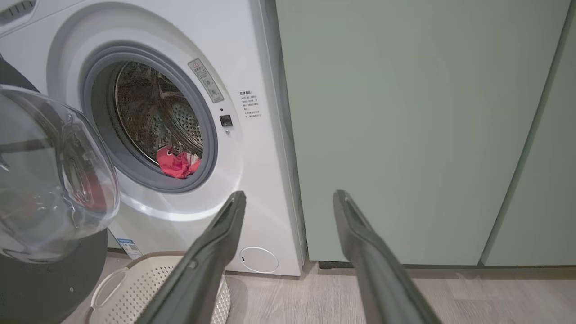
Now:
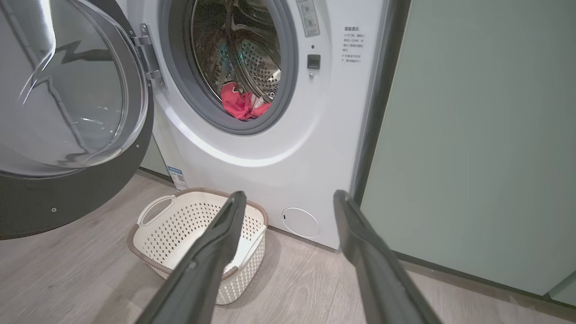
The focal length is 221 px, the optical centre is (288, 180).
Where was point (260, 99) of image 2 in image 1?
[194, 156]
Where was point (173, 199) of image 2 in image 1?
[127, 271]
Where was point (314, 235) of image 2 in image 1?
[275, 268]
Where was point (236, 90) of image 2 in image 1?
[171, 152]
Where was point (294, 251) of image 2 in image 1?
[261, 289]
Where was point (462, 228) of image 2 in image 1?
[390, 226]
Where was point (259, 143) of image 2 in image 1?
[201, 196]
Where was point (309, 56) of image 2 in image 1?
[221, 117]
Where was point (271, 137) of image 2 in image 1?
[209, 189]
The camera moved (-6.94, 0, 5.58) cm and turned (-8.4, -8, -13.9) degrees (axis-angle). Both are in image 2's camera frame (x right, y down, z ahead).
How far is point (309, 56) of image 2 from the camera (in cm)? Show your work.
In image 1: (221, 117)
Lens distortion: small
Without the rotation = (221, 117) rotated by (8.4, 8, 13.9) degrees = (272, 71)
Disparity in x = 272 - 309 = -37 px
Pixels from centre = 272 - 288 = -16 px
Depth = (focal length · move right - pixels from centre · move ahead) / disparity = (221 · (-6.94) - (-16) · 5.58) / (-37) = (-1533.74 - (-89.28)) / (-37) = -1444.46 / (-37) = 39.0 cm
